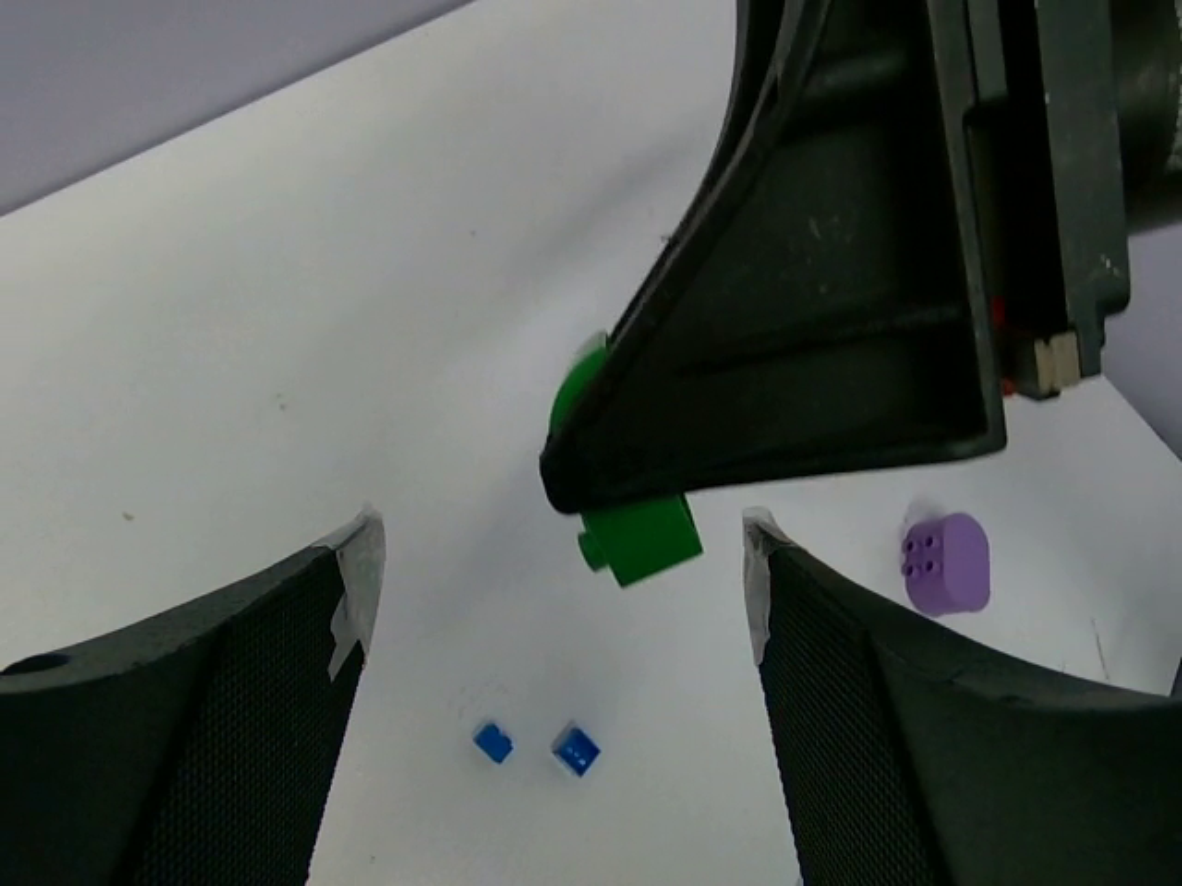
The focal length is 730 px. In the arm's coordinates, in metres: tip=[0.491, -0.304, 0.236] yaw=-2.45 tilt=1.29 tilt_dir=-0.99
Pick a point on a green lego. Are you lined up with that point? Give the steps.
Green lego: pixel (641, 539)
Spot straight below the gripper: (559, 533)
Error right in the image: about 0.017 m
Error up in the image: about 0.000 m
Image right, in the arm's axes = (cos(yaw), sin(yaw)) = (cos(-2.45), sin(-2.45)) = (-0.770, -0.638)
Image up, in the arm's axes = (-sin(yaw), cos(yaw)) = (0.638, -0.770)
Move = error right * image right + error up * image up = 0.017 * (-0.770, -0.638) + 0.000 * (0.638, -0.770) = (-0.013, -0.011) m
New position = tip + move = (0.491, -0.304) + (-0.013, -0.011) = (0.478, -0.315) m
Length of the move = sqrt((-0.013)^2 + (-0.011)^2) = 0.017 m
Lined up (within 0.02 m)? 0.017 < 0.02, so yes
